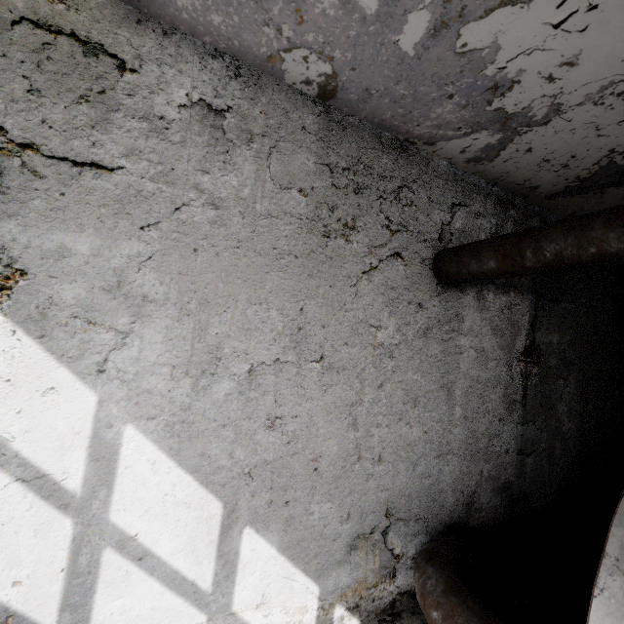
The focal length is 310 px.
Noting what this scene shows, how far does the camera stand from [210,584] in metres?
3.44

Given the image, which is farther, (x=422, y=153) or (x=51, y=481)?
(x=422, y=153)

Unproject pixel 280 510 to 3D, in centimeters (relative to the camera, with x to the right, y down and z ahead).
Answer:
(-39, 241, 380)

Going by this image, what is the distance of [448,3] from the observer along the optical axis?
283 cm

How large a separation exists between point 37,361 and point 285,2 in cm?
410

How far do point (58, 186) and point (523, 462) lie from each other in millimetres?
8022

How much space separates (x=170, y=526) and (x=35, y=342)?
2.27 metres

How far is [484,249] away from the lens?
13.7 feet

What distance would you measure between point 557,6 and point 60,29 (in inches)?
179

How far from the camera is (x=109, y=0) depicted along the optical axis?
3.15 m

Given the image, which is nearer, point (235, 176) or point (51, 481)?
point (51, 481)

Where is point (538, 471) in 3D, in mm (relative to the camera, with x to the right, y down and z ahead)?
(4379, 3080, 6027)

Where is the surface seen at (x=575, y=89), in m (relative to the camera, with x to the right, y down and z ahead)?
(2.98, -2.52, 3.53)

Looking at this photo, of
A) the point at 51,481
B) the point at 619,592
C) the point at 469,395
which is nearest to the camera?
the point at 619,592

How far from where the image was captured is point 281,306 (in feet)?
12.7

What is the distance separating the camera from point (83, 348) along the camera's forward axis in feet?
9.83

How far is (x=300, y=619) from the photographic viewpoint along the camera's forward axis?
3879 mm

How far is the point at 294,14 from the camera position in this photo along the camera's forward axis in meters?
3.10

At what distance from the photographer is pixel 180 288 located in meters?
3.38

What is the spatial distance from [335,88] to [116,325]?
3809 mm

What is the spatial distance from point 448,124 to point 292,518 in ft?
18.3

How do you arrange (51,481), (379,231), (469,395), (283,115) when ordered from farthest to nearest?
(469,395)
(379,231)
(283,115)
(51,481)

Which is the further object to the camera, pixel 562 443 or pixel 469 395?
pixel 562 443
